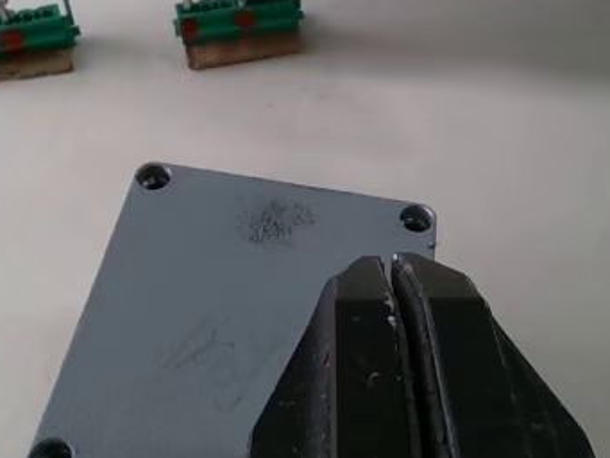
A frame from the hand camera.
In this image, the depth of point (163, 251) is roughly 0.153m.
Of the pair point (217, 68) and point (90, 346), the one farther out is point (217, 68).
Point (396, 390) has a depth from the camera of 0.066m.
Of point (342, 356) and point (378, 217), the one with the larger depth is point (378, 217).
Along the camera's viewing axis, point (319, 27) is 0.285m out.
